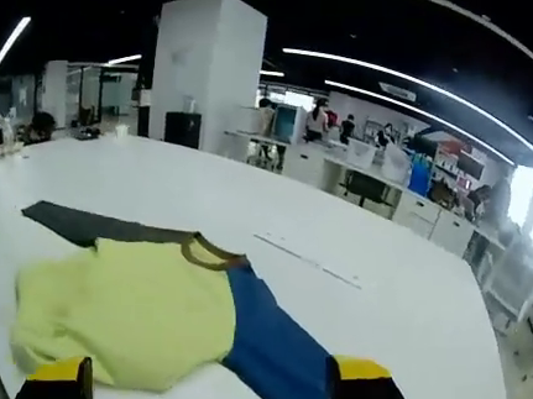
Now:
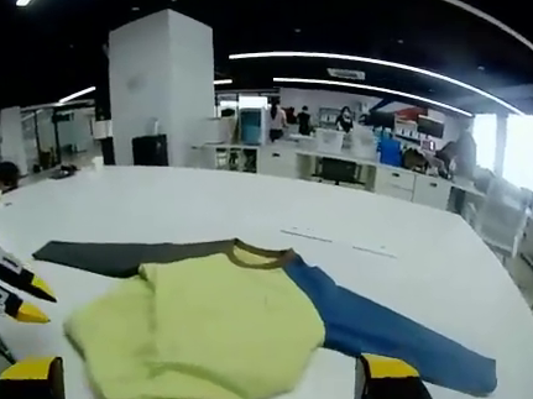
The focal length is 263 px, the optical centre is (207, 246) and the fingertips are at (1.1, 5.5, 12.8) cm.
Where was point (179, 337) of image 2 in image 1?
[90, 310]
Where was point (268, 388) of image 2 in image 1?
[141, 381]
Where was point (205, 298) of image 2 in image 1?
[134, 282]
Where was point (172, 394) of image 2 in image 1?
[53, 353]
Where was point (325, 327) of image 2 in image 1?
[234, 343]
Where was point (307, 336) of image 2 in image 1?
[210, 346]
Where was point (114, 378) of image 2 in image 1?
[27, 327]
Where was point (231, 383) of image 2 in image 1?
[109, 363]
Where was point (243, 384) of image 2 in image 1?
[118, 368]
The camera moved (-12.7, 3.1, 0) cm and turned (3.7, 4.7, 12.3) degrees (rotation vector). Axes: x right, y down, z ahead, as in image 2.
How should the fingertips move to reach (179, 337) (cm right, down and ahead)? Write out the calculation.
Same point in image 1: (90, 310)
Lens distortion: too large to triangulate
Depth by eye ≈ 30.3 cm
Right of the camera ≈ -3.3 cm
Down from the camera ≈ 11.0 cm
From the fingertips = (right, down, depth) − fingertips = (-3.3, 11.0, 30.3) − (1.1, 5.5, 12.8) = (-4.4, 5.5, 17.5) cm
Between the fingers? no
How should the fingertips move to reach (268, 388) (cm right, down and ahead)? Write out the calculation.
Same point in image 1: (141, 381)
Lens distortion: too large to triangulate
Depth by eye ≈ 24.7 cm
Right of the camera ≈ 6.6 cm
Down from the camera ≈ 15.3 cm
From the fingertips = (right, down, depth) − fingertips = (6.6, 15.3, 24.7) − (1.1, 5.5, 12.8) = (5.5, 9.8, 11.9) cm
Between the fingers? no
